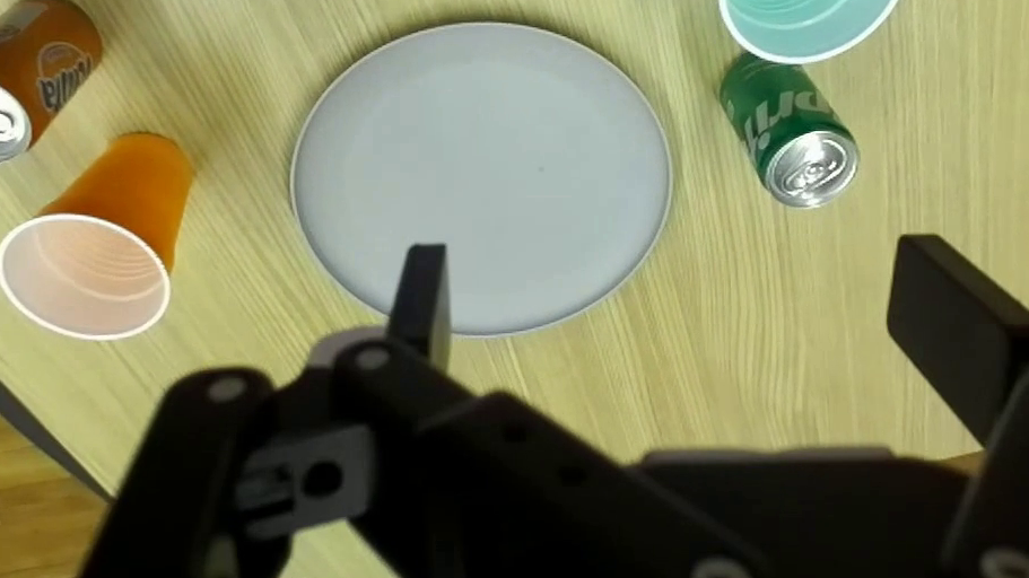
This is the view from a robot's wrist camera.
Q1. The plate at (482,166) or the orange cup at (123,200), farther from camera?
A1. plate

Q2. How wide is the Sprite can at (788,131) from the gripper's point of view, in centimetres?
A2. 5.4

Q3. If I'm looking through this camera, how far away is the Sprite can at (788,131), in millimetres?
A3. 464

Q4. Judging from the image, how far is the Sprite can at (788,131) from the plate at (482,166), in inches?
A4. 8.3

